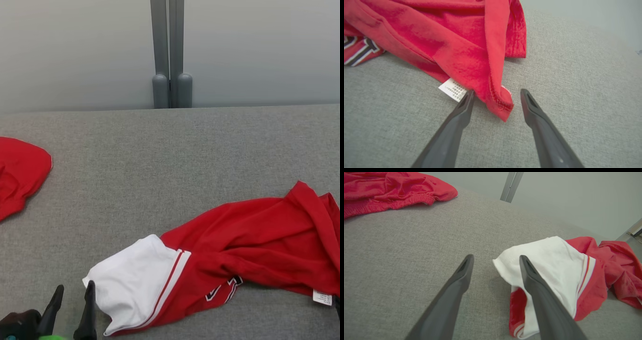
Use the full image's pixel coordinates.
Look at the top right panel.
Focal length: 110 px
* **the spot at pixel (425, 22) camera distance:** 11.0 cm
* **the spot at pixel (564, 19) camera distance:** 29.2 cm
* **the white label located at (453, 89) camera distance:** 10.6 cm
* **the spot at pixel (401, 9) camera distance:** 11.2 cm
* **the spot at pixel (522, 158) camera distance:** 10.7 cm
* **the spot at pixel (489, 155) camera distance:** 10.5 cm
